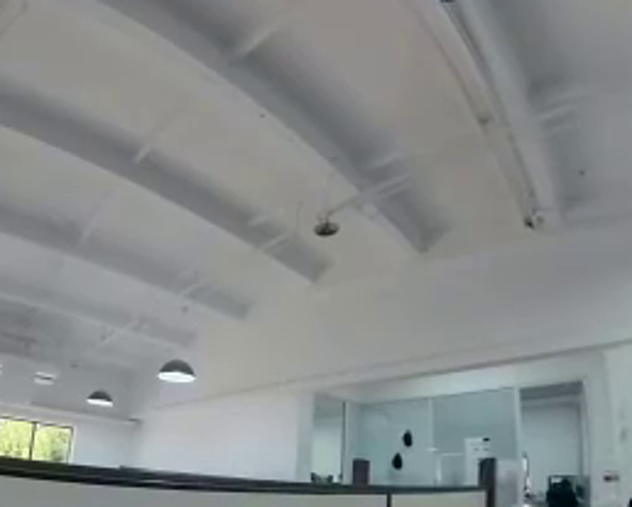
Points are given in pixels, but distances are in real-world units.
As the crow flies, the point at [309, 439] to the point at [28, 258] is 445 cm.
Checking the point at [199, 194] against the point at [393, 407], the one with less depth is the point at [199, 194].
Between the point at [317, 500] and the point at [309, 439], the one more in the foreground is the point at [317, 500].
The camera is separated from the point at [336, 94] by 297 cm.
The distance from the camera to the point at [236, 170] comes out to 364 cm.
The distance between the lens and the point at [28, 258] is 384 cm.
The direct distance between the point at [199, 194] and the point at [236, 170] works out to 50 cm.
